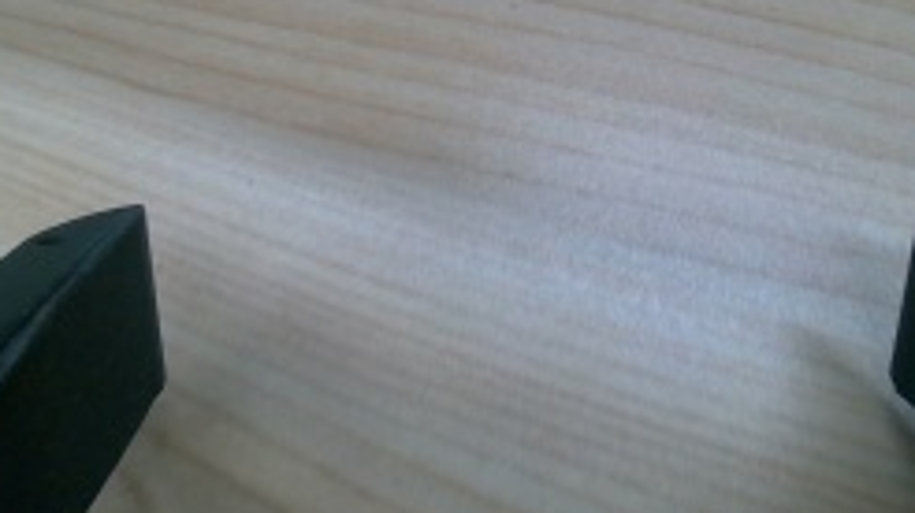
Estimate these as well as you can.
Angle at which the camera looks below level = 67°
